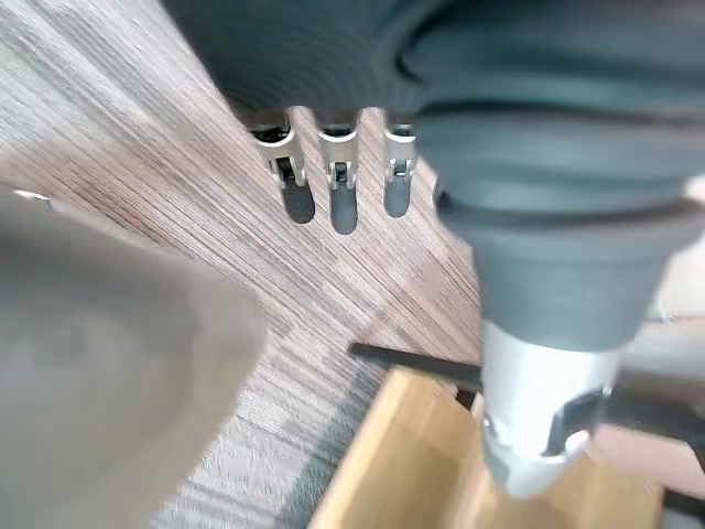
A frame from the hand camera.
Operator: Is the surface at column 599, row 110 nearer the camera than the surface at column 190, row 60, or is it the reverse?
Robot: the surface at column 599, row 110
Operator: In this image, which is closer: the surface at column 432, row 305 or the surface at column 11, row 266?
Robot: the surface at column 11, row 266
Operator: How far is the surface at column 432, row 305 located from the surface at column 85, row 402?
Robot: 0.576 m
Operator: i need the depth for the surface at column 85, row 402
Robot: 0.125 m
